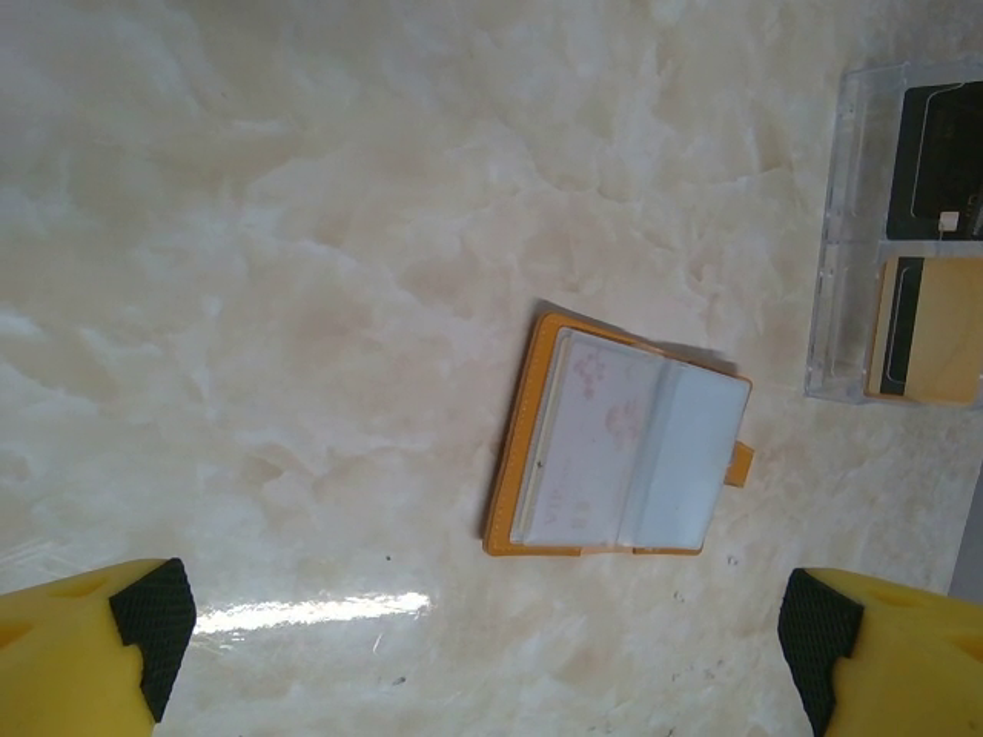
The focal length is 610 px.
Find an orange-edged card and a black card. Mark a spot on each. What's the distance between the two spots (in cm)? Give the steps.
Orange-edged card: pixel (930, 329), depth ≈ 36.2 cm
Black card: pixel (937, 161), depth ≈ 34.7 cm
Gap in the image plane ≈ 9.6 cm
Depth gap = 36.2 - 34.7 = 1.5 cm
Distance = √(gap in the image plane² + depth gap²) = √(9.6² + 1.5²) = 9.7 cm
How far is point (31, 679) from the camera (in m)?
0.063
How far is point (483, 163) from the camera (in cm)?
22.7
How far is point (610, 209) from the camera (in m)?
0.268
